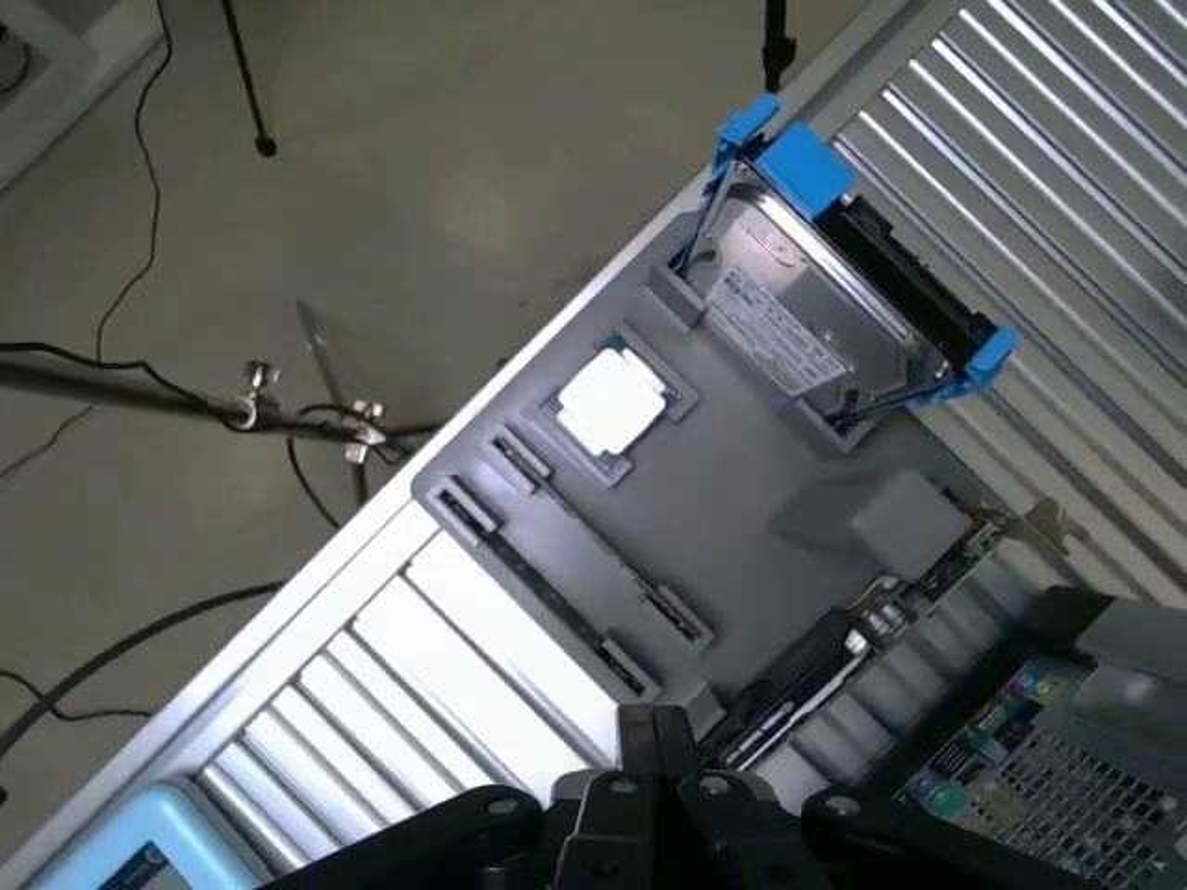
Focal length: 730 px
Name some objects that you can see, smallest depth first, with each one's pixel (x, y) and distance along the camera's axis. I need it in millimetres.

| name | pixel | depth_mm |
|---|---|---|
| gray plastic block | [906, 525] | 234 |
| black metal stand | [28, 371] | 334 |
| light blue device | [165, 837] | 334 |
| black metal stand | [778, 49] | 806 |
| black metal stand | [264, 143] | 1263 |

